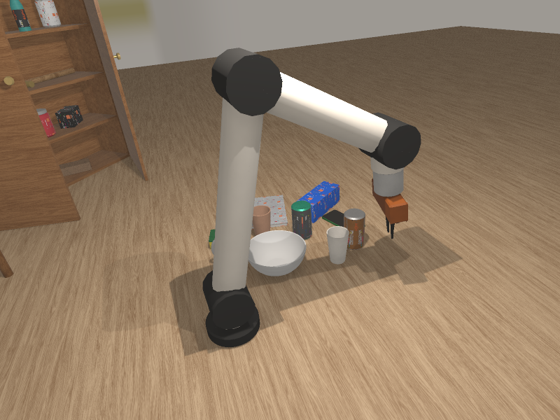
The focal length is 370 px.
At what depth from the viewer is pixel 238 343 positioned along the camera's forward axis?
908mm

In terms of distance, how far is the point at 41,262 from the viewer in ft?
4.205

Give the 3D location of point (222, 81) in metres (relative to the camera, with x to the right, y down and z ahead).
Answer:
(-0.099, -0.223, 0.651)

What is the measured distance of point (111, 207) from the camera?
1.590 meters

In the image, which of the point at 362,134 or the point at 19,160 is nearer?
the point at 362,134

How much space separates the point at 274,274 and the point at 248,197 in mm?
377

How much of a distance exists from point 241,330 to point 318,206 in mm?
585

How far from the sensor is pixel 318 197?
1.374 meters

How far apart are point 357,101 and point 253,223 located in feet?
5.818

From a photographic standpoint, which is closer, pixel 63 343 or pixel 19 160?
pixel 63 343

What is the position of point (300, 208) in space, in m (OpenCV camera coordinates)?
(0.067, -0.003, 1.221)

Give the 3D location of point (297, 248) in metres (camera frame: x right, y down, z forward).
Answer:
(0.056, 0.120, 1.180)

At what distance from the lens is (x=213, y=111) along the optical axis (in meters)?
2.765

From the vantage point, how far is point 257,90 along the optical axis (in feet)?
2.155

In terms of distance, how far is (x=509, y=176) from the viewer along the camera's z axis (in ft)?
5.124

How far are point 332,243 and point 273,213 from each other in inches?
14.34

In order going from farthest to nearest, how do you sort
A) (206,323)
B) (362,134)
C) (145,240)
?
1. (145,240)
2. (206,323)
3. (362,134)

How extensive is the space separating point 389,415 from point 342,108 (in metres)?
0.621

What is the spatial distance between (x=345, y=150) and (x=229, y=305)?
4.188 ft

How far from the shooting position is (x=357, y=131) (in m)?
0.794

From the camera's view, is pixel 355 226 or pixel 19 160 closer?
pixel 355 226

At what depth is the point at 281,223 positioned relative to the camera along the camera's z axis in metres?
1.362

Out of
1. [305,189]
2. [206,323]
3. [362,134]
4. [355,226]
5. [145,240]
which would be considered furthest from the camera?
[305,189]
